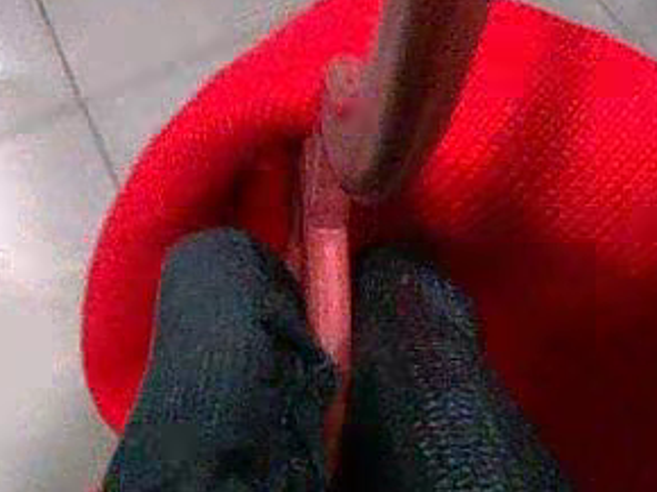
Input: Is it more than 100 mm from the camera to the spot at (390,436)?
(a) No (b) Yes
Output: a
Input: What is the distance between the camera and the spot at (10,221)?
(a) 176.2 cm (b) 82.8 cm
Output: b
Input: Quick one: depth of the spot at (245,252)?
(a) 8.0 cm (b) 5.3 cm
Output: a
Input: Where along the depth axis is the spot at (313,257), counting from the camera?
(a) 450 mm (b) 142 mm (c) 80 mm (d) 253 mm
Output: c
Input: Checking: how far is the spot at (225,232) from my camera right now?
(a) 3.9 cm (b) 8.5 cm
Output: b
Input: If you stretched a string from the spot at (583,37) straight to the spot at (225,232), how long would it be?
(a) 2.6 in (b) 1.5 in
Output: b
